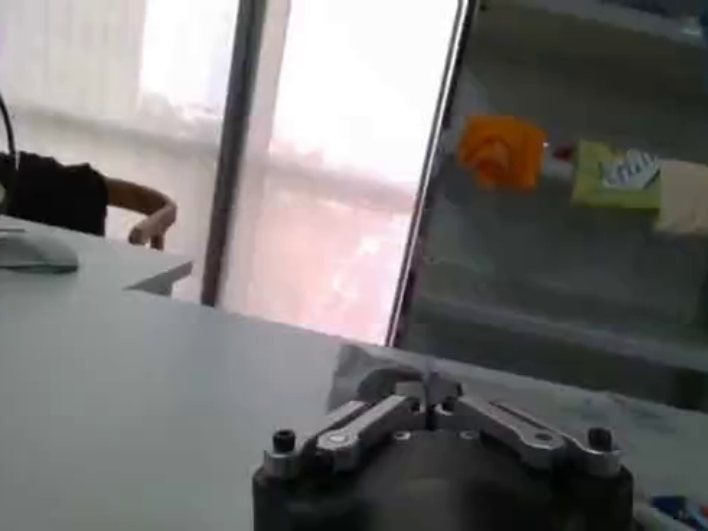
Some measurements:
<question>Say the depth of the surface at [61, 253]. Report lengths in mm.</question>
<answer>632 mm or so.</answer>
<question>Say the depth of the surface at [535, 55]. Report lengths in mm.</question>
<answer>1321 mm or so.</answer>
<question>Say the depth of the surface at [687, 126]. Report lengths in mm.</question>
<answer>1317 mm or so.</answer>
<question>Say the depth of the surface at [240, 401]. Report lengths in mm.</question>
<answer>406 mm or so.</answer>
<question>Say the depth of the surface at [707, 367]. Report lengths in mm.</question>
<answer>1033 mm or so.</answer>
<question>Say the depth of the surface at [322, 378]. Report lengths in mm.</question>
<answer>470 mm or so.</answer>
